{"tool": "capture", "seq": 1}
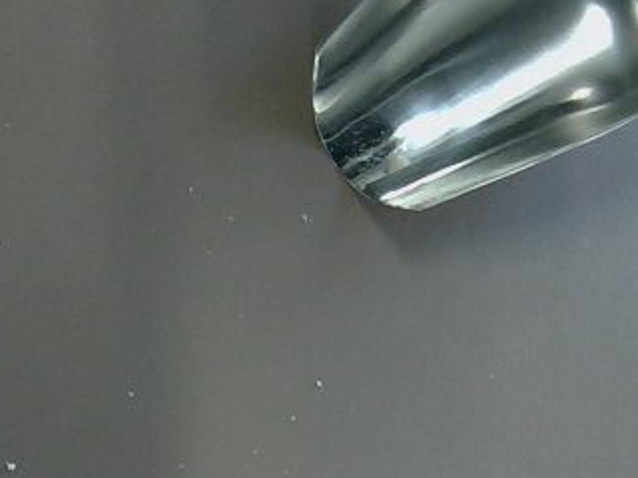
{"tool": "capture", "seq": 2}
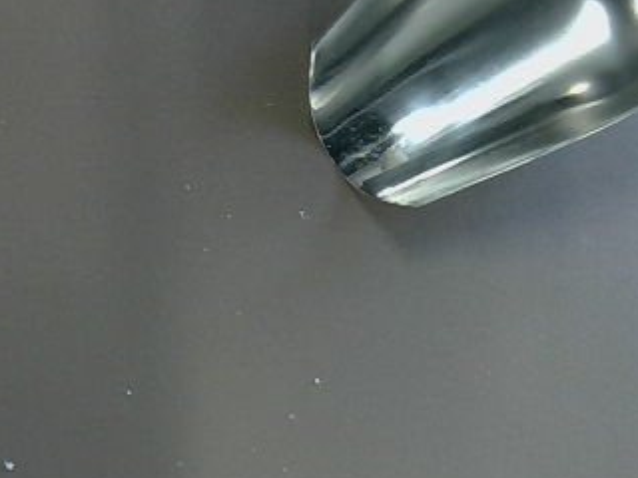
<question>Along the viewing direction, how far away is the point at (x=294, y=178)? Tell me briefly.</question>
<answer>The camera is 14 in from the point at (x=294, y=178).</answer>
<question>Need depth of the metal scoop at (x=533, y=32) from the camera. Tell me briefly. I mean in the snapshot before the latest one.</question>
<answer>13 in, roughly.</answer>
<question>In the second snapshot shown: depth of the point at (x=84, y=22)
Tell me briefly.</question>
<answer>The depth is 14 in.</answer>
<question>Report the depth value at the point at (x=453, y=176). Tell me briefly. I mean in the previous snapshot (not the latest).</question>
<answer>Approximately 13 in.</answer>
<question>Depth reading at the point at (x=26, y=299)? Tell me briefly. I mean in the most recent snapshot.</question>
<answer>14 in.</answer>
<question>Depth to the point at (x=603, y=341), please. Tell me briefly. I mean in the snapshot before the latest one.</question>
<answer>Depth: 14 in.</answer>
